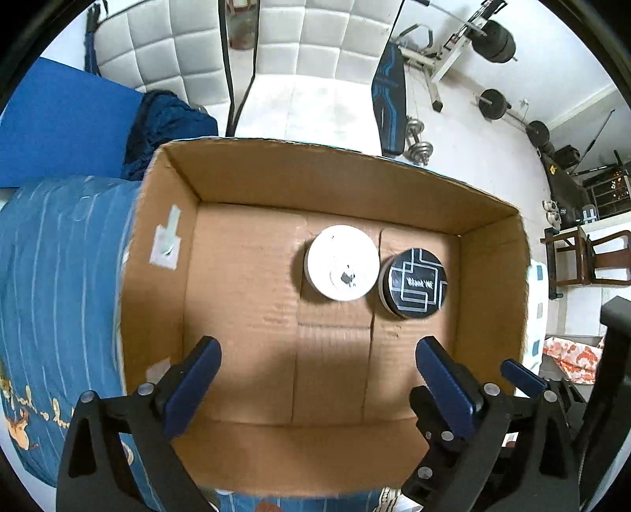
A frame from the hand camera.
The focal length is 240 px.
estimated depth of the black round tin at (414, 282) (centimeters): 24
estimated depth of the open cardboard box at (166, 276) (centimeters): 19
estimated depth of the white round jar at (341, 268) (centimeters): 23
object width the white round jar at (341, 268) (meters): 0.07
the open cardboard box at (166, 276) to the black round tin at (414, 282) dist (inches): 10
